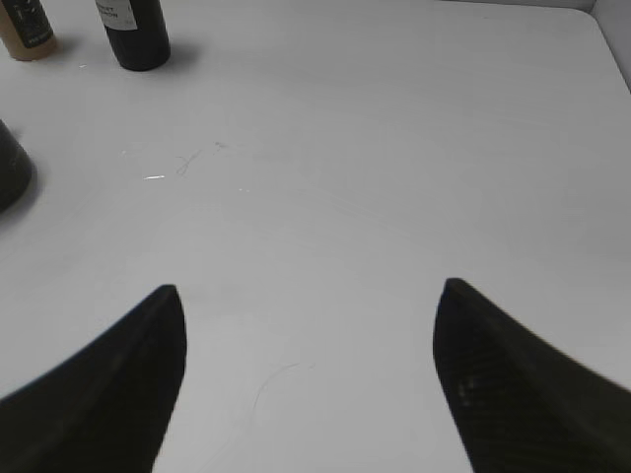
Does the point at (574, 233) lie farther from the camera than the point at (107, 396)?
Yes
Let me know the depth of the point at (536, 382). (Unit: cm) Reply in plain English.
The point at (536, 382) sits about 7.6cm away.
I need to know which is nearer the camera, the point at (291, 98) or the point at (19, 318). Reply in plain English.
The point at (19, 318) is nearer.
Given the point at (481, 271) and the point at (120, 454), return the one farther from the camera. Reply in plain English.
The point at (481, 271) is more distant.
